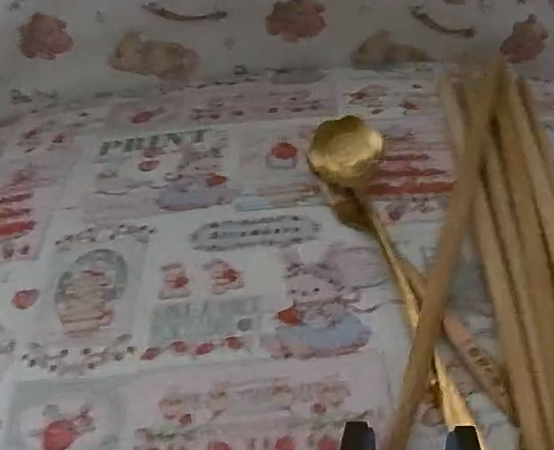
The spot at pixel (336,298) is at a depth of 16.1 cm.
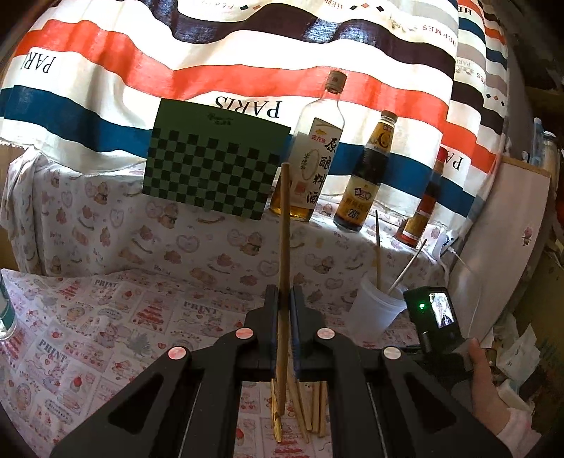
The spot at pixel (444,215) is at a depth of 41.1 cm.
